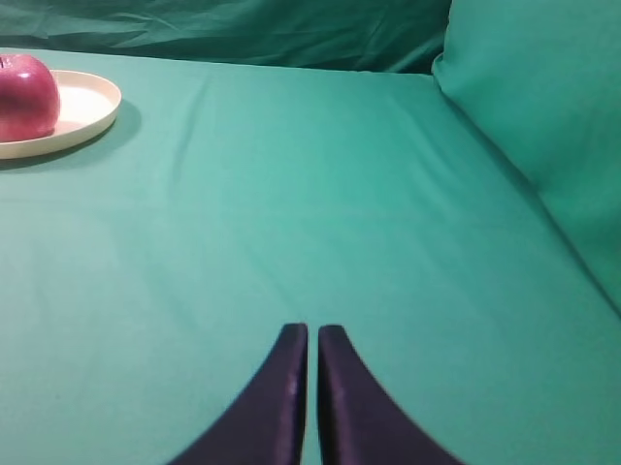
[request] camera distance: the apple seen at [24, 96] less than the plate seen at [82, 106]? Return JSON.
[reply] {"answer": true}
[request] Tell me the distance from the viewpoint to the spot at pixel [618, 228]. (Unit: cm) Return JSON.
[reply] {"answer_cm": 32.7}
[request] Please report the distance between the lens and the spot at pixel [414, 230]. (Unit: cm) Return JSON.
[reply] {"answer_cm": 37.8}
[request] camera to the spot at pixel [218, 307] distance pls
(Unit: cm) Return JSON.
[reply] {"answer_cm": 30.2}
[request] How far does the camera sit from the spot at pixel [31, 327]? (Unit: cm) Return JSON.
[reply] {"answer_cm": 28.1}
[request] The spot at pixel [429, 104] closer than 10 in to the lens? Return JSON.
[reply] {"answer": false}
